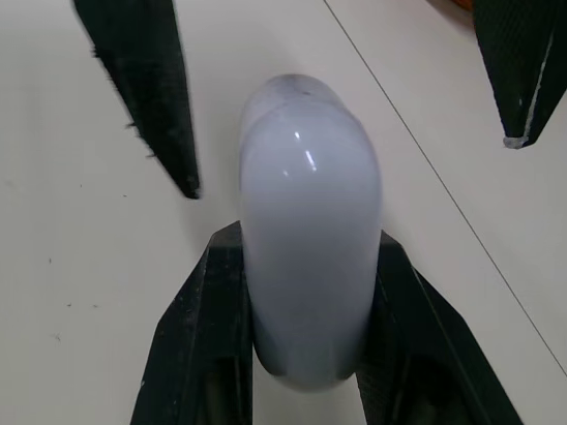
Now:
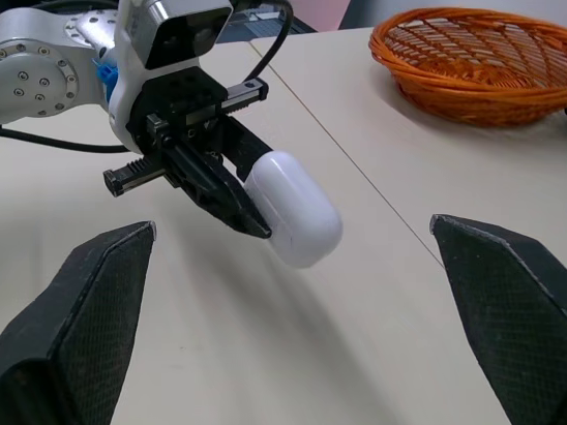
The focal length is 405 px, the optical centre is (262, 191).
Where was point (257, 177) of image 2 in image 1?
moved
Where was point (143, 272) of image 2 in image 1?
on the gripper
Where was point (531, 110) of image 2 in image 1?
out of view
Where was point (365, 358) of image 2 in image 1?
hidden
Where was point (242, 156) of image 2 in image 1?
moved
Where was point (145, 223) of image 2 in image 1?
on the gripper
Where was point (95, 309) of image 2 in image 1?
on the gripper
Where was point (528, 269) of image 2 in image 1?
on the gripper
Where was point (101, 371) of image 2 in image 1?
on the gripper
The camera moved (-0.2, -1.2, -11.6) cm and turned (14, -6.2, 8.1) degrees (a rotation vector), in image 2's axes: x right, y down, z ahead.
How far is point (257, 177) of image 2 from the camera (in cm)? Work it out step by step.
Same point in image 1: it moved, so can't triangulate
Depth ≈ 19.4 cm
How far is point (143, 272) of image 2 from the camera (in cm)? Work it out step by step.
Same point in image 1: it moves with the camera, so can't triangulate
Depth ≈ 9.5 cm
